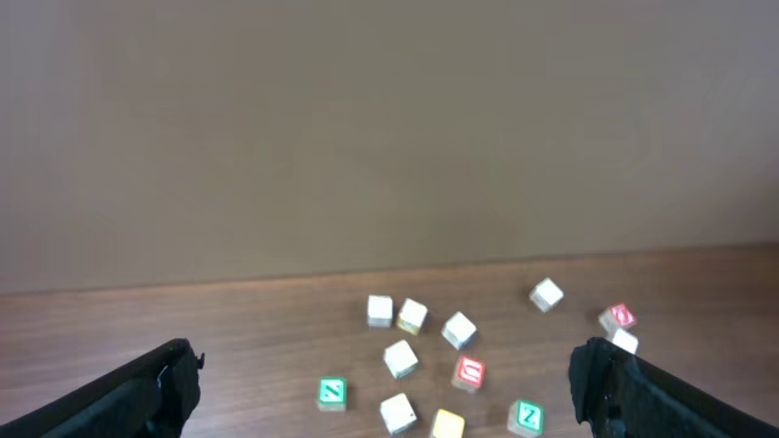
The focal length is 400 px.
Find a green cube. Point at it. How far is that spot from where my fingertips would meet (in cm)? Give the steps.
Where the fingertips would meet: pixel (385, 360), depth: about 9.5 cm
Green cube: pixel (331, 400), depth: about 45.2 cm
Ahead = object depth - fingertip depth = 45.2 - 9.5 = 35.7 cm
Right of the fingertips: about -6.6 cm
Down from the fingertips: about 17.4 cm
Distance = sqrt(ahead^2 + right^2 + down^2) = sqrt(35.7^2 + (-6.6)^2 + 17.4^2) = 40.3 cm
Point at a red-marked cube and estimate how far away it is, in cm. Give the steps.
Position in the image: (469, 370)
Opposite edges: (464, 388), (473, 359)
Span in the image = sqrt((473 - 464)^2 + (388 - 359)^2) = 30 px
Physical span: about 3.7 cm
Distance = focal length * physical span / span in the image = 400 * 3.7 / 30 = 49.3 cm
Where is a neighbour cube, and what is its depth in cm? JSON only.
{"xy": [396, 409], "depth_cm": 45.3}
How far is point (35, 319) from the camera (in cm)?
51.1
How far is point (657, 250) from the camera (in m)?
0.688
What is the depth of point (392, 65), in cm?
35.4
